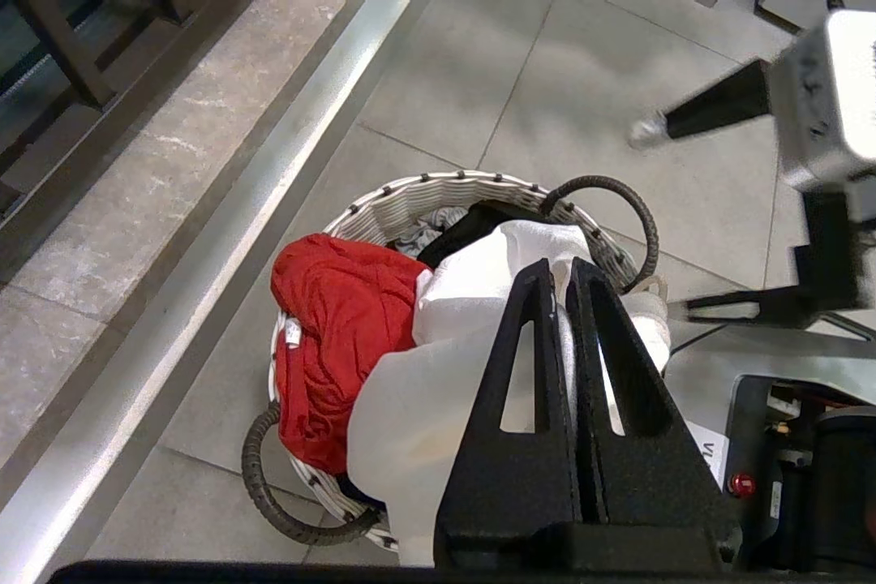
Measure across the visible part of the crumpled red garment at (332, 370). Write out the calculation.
Real size: about 19.5 cm
Edges: (317, 467), (353, 241)
Size in pixels = sqrt((353 - 317)^2 + (467 - 241)^2) = 229 px
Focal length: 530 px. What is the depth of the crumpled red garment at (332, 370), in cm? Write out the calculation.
Depth = focal length * real size / size in pixels = 530 * 19.5 / 229 = 45.1 cm
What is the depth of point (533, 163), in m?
1.008
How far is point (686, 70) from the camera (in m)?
1.210
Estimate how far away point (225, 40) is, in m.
0.617
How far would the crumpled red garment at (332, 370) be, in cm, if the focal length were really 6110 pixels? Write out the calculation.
Depth = focal length * real size / size in pixels = 6110 * 19.5 / 229 = 520.3 cm
